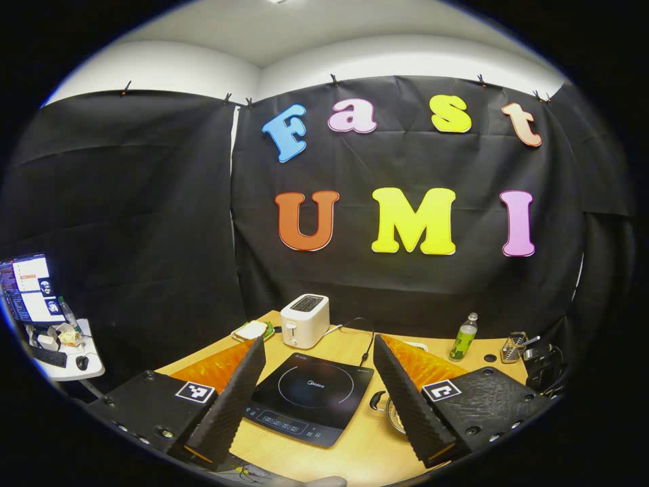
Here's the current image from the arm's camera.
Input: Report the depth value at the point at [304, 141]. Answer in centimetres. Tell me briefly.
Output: Seen from the camera, the point at [304, 141] lies at a depth of 93.4 cm.
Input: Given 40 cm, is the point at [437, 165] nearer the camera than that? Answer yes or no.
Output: no
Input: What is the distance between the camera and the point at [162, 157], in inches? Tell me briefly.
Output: The distance between the lens and the point at [162, 157] is 28.7 in.
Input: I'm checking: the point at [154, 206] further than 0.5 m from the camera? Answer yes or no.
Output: yes
